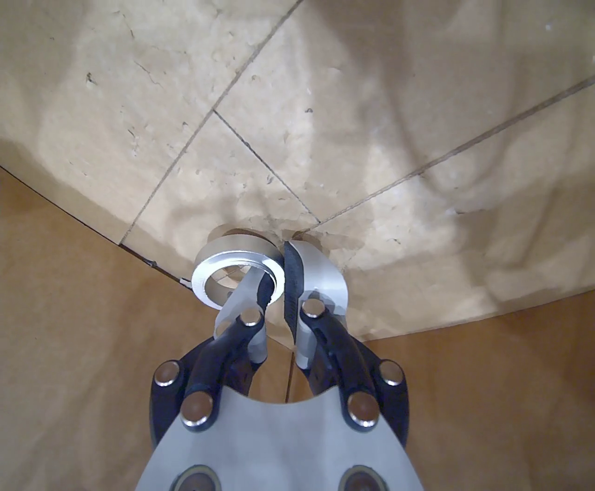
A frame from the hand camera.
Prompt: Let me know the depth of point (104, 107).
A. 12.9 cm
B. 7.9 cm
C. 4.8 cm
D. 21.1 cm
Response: B

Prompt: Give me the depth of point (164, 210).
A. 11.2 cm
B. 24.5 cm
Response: A

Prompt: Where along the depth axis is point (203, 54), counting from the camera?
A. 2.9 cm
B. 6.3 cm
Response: B

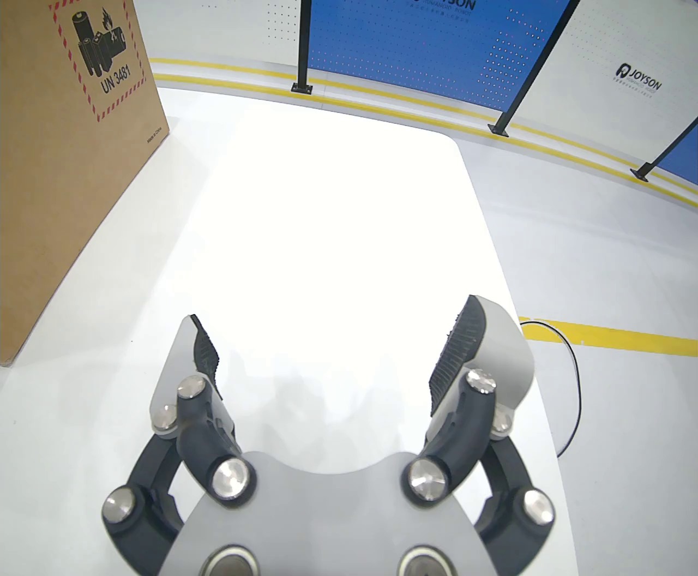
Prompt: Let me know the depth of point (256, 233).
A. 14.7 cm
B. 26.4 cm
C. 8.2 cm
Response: B

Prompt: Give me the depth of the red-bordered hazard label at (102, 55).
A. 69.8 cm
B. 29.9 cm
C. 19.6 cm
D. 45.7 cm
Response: C

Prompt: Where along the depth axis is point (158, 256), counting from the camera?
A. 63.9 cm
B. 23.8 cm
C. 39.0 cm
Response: B

